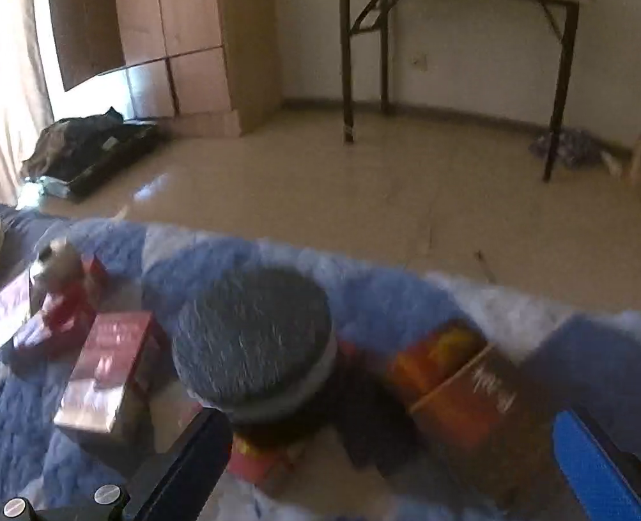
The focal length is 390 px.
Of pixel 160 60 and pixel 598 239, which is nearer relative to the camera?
pixel 598 239

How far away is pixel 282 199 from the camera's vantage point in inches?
47.26

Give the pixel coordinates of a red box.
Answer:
(109, 378)

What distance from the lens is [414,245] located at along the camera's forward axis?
950 mm

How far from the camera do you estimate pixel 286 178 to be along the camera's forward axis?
1301 mm

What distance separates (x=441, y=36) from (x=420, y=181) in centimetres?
73.4

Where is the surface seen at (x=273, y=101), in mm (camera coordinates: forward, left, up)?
(1700, 240, 730)

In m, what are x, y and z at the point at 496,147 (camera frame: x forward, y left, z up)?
(1.371, -0.667, 0.453)

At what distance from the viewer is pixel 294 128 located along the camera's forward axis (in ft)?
5.408

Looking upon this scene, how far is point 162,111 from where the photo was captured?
1745 mm

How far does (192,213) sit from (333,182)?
467 millimetres

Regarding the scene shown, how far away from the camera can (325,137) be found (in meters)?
1.547

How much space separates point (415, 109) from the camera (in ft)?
5.391

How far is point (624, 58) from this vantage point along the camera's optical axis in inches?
41.52

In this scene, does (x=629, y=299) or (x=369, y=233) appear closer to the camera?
(x=629, y=299)

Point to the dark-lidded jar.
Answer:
[253,346]

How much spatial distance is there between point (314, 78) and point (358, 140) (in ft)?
1.770

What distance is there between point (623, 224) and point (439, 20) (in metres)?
1.076

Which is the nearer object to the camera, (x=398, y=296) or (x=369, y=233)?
(x=398, y=296)
